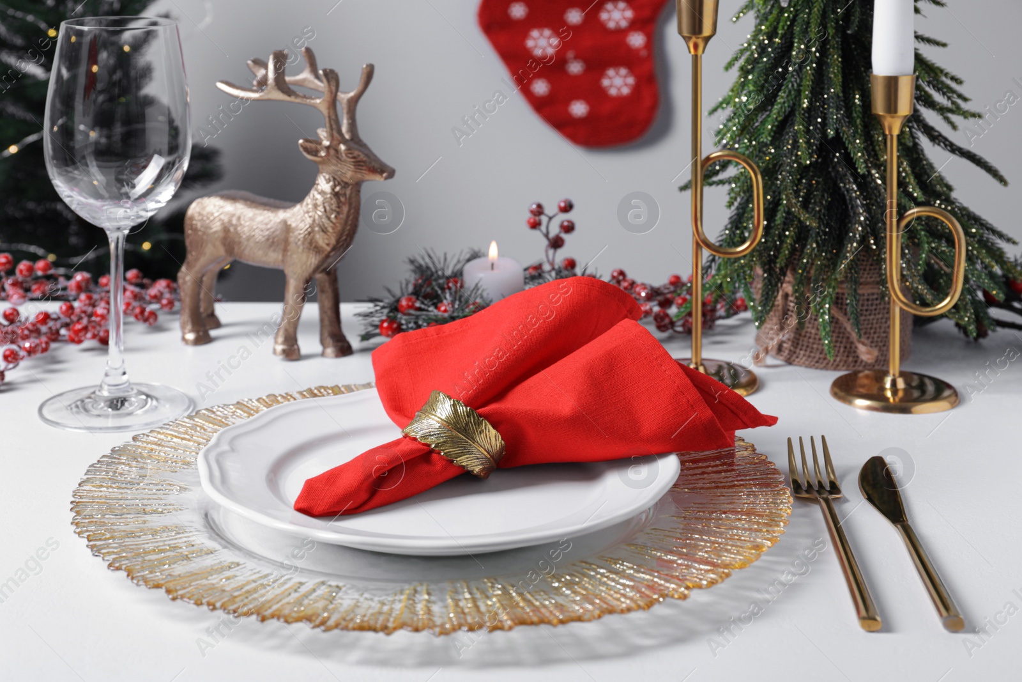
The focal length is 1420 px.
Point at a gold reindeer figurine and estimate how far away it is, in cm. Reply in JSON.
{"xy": [285, 222], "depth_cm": 91.5}
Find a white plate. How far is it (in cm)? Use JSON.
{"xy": [430, 516], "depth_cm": 63.9}
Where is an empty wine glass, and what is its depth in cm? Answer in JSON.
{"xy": [115, 179], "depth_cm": 77.3}
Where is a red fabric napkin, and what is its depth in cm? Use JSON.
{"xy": [536, 392], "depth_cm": 68.6}
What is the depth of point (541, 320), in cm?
72.0
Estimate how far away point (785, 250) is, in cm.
85.9
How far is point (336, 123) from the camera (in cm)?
89.4
